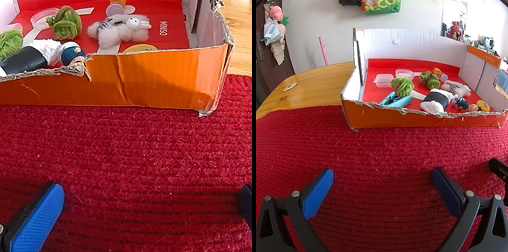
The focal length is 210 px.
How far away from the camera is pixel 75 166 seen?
12.1 cm

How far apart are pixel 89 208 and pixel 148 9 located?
0.774 feet

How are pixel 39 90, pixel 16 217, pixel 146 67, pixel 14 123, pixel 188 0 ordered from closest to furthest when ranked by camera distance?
1. pixel 16 217
2. pixel 146 67
3. pixel 39 90
4. pixel 14 123
5. pixel 188 0

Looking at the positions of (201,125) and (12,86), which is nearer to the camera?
(12,86)

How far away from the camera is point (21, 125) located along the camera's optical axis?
0.14m

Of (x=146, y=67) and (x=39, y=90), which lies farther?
(x=39, y=90)

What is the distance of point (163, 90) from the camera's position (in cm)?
11.9

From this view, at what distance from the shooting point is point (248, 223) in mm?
84

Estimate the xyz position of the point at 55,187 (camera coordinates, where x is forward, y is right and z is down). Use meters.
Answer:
(0.102, -0.037, 0.032)

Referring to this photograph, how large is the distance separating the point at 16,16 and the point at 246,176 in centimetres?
36.5

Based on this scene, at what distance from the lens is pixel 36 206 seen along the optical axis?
0.278 ft

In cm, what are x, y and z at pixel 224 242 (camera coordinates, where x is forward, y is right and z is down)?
(8.7, 4.8, 6.0)

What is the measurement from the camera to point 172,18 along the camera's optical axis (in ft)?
0.71

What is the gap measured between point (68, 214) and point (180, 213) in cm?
6.0

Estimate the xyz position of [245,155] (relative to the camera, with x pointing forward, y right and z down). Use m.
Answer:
(0.116, 0.073, 0.018)

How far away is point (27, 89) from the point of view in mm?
119

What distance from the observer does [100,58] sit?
9.2cm

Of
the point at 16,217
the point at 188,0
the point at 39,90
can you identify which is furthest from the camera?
the point at 188,0

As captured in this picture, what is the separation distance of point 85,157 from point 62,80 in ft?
0.16

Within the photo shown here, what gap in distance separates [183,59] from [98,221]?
0.300ft

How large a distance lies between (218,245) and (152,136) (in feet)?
0.25

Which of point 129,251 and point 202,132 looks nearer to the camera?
point 129,251

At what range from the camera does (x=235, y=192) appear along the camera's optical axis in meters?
0.10
